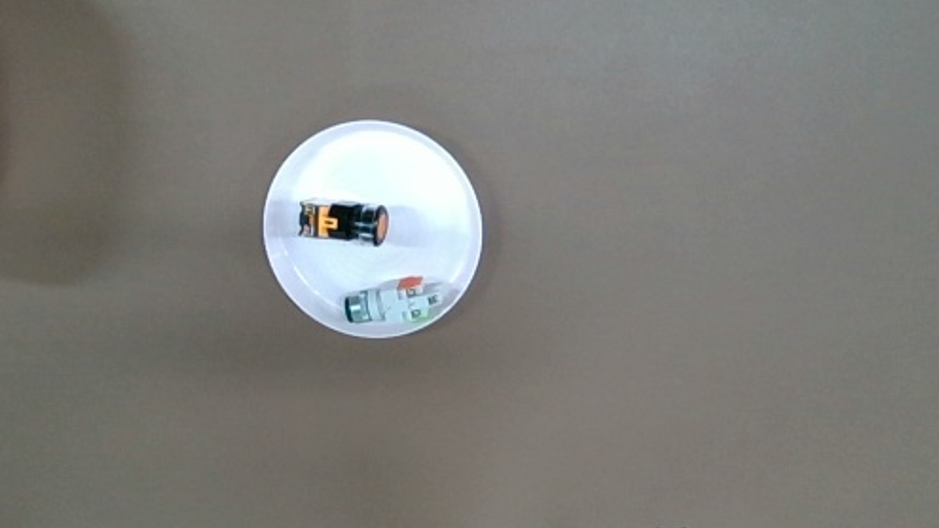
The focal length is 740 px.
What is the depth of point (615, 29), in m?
0.593
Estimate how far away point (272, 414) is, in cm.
67.2
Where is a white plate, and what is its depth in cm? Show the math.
Pixel: (378, 162)
Endpoints: (372, 120), (372, 337)
Size in pixels = 337 - 120 = 217 px
True size ≈ 18.3 cm
Depth = focal length * true size / size in pixels = 740 * 18.3 / 217 = 62.4 cm
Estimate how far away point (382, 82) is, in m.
0.605
